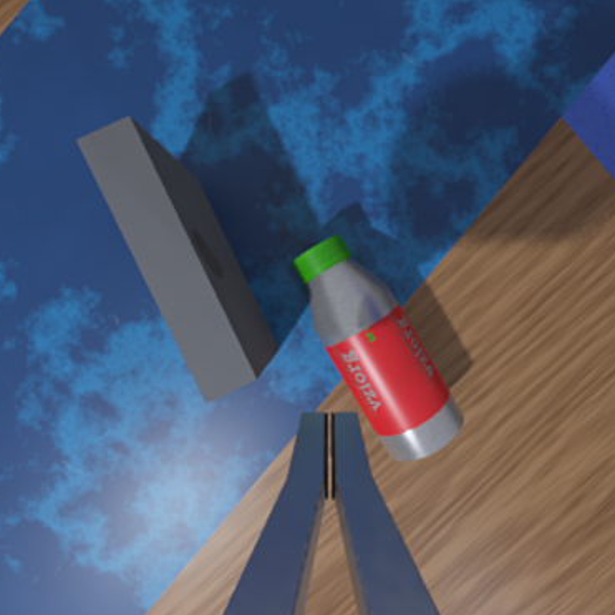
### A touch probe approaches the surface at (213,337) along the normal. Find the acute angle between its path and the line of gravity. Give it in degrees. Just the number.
0

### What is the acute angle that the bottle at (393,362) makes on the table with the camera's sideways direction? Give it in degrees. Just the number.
59

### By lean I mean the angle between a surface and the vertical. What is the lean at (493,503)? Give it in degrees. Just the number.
90

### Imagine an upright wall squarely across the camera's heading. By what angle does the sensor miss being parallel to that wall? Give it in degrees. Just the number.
87

